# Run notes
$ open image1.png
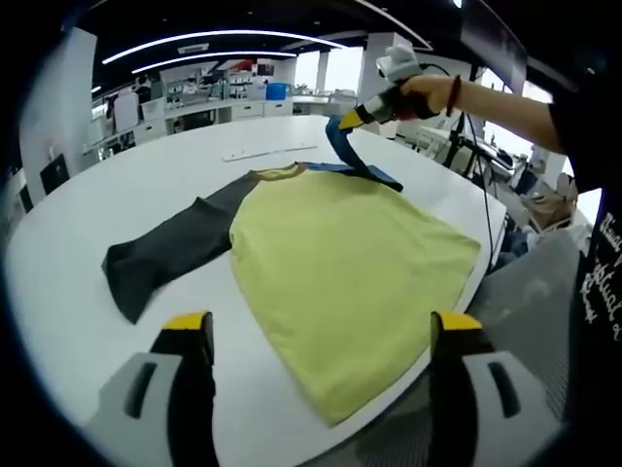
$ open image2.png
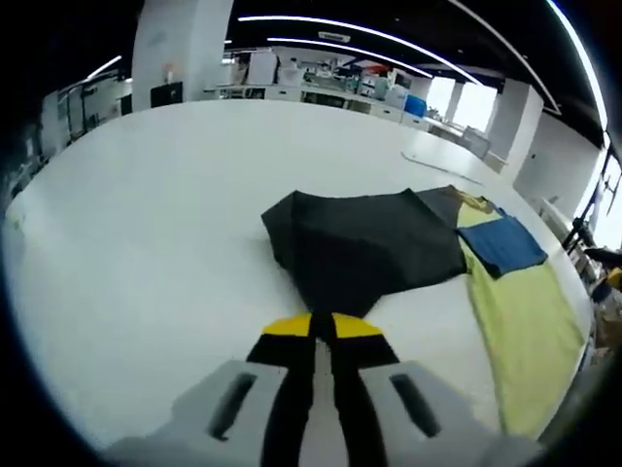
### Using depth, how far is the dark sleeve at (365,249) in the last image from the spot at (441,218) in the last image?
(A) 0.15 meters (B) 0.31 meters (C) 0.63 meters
A

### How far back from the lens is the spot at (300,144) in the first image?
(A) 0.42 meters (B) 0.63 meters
B

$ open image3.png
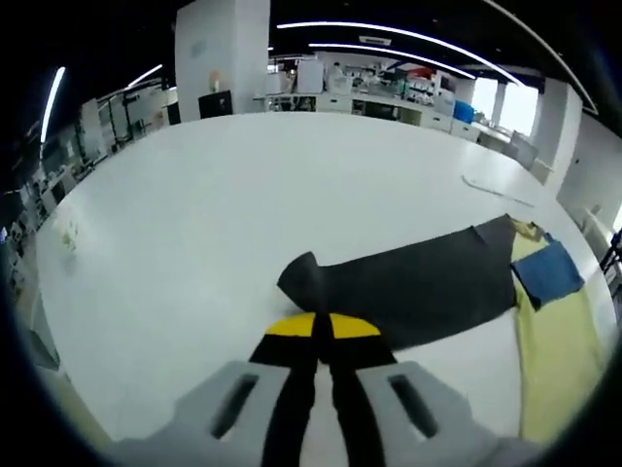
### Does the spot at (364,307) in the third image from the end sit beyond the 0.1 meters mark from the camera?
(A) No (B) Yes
B

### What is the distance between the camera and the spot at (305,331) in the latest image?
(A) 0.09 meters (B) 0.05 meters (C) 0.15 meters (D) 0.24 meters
A

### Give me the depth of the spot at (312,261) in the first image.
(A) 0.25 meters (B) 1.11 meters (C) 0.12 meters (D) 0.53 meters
A

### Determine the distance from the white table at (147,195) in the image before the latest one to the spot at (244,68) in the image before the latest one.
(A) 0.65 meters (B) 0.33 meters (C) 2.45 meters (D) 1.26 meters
C

